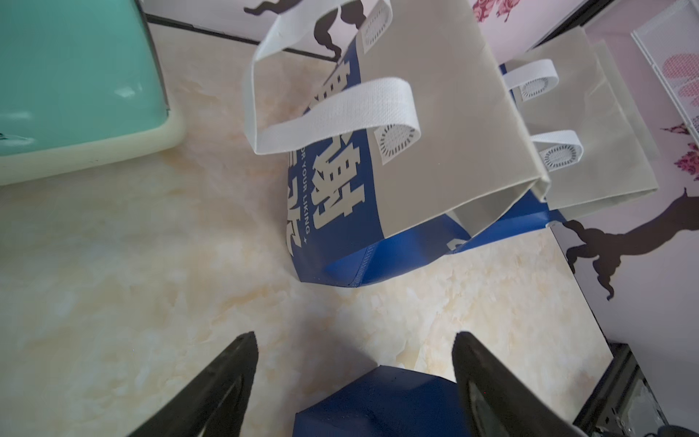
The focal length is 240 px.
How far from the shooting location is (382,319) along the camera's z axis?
332 mm

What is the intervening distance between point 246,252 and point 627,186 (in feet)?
1.26

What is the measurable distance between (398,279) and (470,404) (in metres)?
0.28

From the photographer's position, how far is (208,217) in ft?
0.90

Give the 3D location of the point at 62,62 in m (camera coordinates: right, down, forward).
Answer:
(-0.189, -0.089, 0.159)

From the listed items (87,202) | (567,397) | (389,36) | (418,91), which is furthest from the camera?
(567,397)

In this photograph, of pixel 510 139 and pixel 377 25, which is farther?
pixel 377 25

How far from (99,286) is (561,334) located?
2.441 feet

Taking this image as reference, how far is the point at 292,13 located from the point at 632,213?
831 millimetres

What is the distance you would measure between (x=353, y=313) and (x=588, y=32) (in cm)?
85.4

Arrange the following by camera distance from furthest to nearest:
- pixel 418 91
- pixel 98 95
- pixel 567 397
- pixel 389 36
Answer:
pixel 567 397 → pixel 98 95 → pixel 389 36 → pixel 418 91

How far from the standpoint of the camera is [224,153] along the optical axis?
30.7 centimetres

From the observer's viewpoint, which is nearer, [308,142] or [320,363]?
[308,142]

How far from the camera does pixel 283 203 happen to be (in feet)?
1.05

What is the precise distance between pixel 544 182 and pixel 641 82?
2.504 feet

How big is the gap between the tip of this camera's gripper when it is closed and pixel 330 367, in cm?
22.2

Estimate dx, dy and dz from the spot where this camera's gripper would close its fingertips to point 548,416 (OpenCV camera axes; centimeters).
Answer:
(4.8, -0.3, -3.6)

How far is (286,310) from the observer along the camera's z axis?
28.0 cm

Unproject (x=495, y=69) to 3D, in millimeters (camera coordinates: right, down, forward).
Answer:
(65, -60, 111)

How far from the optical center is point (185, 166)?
280 mm

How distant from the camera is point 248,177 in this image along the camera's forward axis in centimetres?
31.0

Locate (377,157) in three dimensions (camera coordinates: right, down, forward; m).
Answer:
(0.016, -0.031, 0.155)

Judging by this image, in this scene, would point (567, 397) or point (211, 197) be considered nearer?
point (211, 197)

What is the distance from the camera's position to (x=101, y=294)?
213 millimetres

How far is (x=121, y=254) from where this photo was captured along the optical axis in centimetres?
22.9

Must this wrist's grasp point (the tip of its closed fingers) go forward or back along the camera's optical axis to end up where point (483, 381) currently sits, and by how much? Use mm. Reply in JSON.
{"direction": "back", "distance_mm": 19}

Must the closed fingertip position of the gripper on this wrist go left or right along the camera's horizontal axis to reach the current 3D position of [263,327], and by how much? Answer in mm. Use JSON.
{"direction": "left", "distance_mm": 96}
